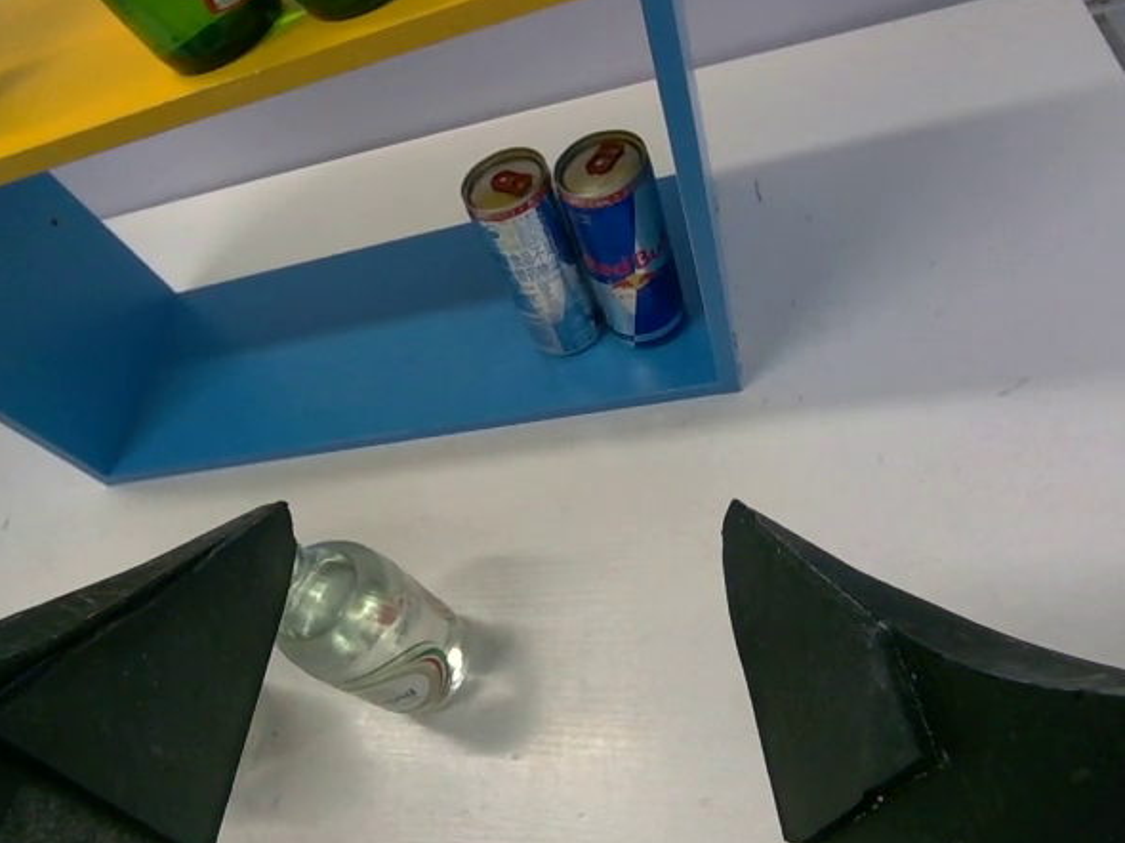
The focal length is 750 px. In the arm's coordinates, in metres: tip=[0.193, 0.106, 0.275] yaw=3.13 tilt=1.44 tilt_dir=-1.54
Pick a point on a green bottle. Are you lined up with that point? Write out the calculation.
Green bottle: at (199, 25)
Spot straight below the gripper: (704, 751)
Offset right in the image ≈ -0.130 m
Offset up in the image ≈ 0.230 m
Image right, in the arm's axes = (cos(yaw), sin(yaw)) = (cos(3.13), sin(3.13)) = (-1.000, 0.012)
Image up, in the arm's axes = (-sin(yaw), cos(yaw)) = (-0.012, -1.000)
Move = offset right × image right + offset up × image up = -0.130 × (-1.000, 0.012) + 0.230 × (-0.012, -1.000) = (0.127, -0.232) m
Target = tip + move = (0.193, 0.106) + (0.127, -0.232) = (0.320, -0.126) m
Distance to move = √(0.127² + (-0.232)²) = 0.264 m
Lined up (within 0.02 m)? 0.264 ≥ 0.02, so no
